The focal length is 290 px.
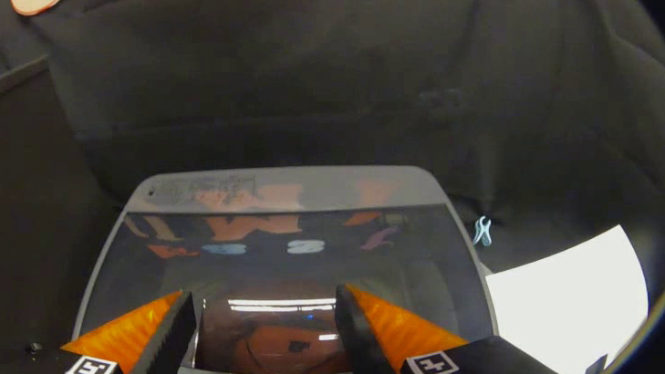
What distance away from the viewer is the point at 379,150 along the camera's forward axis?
2.881ft

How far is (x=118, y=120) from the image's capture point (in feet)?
2.040

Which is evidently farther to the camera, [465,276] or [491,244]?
[491,244]

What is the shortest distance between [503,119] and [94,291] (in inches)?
46.43

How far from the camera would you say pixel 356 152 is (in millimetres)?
864

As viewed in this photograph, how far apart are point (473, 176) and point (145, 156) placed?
1155mm

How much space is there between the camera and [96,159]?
0.685 metres

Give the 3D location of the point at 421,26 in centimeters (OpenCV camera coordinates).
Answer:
(25.9, -45.8, 62.6)

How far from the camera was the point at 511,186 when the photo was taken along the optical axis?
3.828 ft

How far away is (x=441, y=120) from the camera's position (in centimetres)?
85.1

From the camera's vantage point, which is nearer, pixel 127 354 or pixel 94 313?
pixel 127 354

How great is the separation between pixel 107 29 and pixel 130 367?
777 mm

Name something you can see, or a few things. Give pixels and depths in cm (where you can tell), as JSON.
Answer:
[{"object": "black cloth wall", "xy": [313, 48], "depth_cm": 61.8}, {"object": "washing machine", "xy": [284, 276]}]

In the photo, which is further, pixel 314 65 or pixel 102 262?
pixel 314 65

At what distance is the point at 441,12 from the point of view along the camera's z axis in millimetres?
602

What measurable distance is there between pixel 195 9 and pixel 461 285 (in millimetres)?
737

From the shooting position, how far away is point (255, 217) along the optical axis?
0.994ft

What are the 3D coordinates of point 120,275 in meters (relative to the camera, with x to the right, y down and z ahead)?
(-0.218, 0.115, 0.241)
